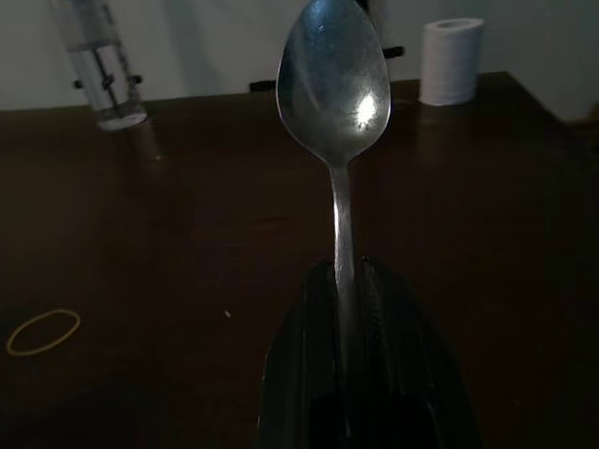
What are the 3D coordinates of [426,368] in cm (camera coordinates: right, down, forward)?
(2.3, 2.6, 7.1)

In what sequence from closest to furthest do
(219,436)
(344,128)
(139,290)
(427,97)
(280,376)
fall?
(280,376), (344,128), (219,436), (139,290), (427,97)

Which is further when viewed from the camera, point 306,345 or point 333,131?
point 333,131

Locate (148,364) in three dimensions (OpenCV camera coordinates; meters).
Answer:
(-0.082, 0.076, 0.216)

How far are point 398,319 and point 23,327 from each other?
26.6cm

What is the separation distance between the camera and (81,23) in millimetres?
511

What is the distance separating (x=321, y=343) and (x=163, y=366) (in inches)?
6.64

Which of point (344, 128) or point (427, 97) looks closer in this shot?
point (344, 128)

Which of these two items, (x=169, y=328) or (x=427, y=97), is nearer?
(x=169, y=328)

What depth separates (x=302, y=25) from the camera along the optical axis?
0.437 feet

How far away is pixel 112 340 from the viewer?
9.19 inches

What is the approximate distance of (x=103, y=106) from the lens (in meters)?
0.570

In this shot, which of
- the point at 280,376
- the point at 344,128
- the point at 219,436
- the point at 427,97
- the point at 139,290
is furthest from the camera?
the point at 427,97

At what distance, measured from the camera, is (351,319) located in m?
0.084

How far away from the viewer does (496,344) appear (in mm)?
202

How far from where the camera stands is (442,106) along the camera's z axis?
50.1 centimetres

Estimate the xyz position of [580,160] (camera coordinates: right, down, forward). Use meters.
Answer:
(0.246, -0.056, 0.345)

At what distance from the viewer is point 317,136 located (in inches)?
5.09

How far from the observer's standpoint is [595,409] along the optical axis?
0.172 meters

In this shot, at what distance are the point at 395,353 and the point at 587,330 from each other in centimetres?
18.7

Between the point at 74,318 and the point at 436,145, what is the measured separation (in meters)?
0.352

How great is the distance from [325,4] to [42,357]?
0.783 feet
